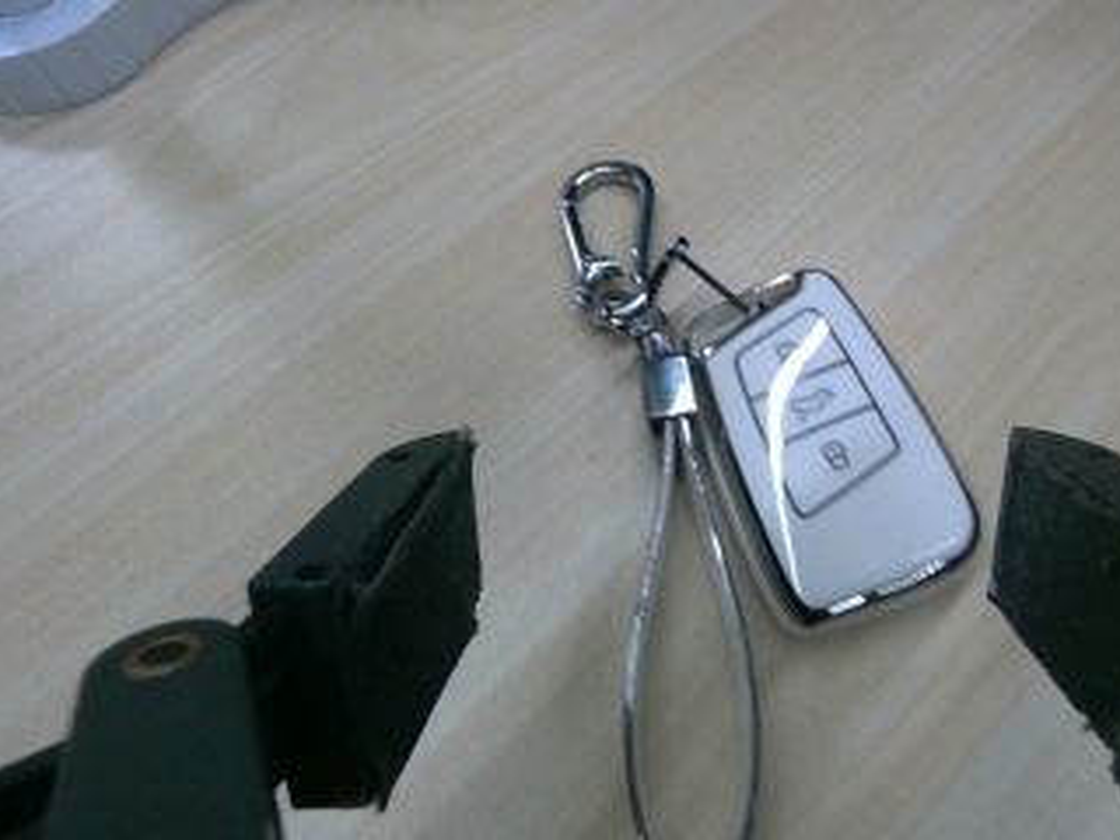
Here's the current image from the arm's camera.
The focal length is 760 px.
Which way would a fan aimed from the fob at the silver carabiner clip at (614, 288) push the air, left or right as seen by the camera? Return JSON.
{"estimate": "left"}
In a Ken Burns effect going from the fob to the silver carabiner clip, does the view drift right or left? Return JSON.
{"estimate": "left"}
